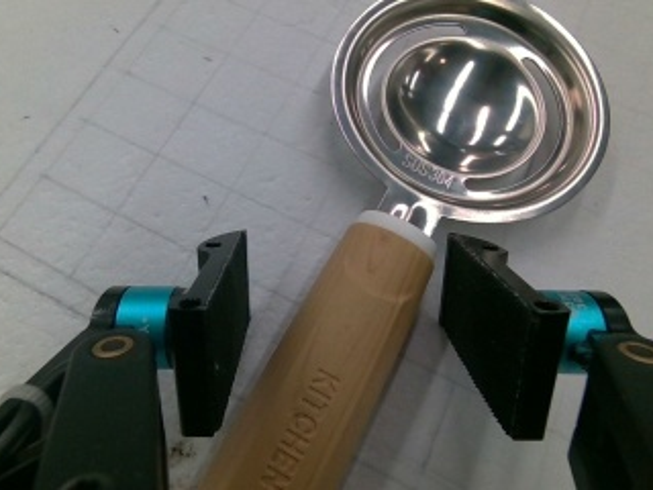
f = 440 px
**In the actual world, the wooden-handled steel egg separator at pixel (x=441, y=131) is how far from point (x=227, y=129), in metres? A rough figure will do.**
0.06 metres.

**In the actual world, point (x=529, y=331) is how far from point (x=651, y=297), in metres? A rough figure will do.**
0.07 metres.

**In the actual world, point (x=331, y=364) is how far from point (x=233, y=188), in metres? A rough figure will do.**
0.06 metres.

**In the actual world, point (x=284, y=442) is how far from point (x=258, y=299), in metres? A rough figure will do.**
0.04 metres.

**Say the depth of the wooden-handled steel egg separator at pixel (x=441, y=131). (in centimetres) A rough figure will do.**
12 centimetres.

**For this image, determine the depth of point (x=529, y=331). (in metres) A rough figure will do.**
0.07 metres.

